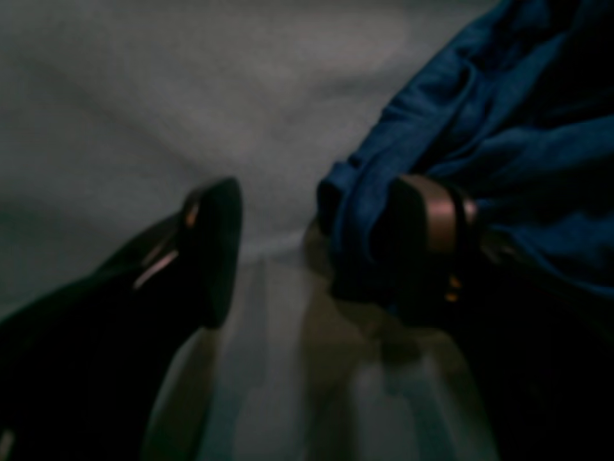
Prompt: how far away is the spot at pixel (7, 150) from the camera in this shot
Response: The depth is 13.1 centimeters.

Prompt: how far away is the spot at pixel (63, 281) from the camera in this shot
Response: The depth is 13.0 centimeters.

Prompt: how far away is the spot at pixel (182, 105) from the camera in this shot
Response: The depth is 15.0 centimeters.

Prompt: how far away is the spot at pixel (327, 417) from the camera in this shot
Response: The depth is 14.8 centimeters.

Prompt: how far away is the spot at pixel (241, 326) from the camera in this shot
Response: The depth is 14.6 centimeters.

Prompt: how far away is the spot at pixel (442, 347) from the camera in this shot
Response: The depth is 16.1 centimeters.

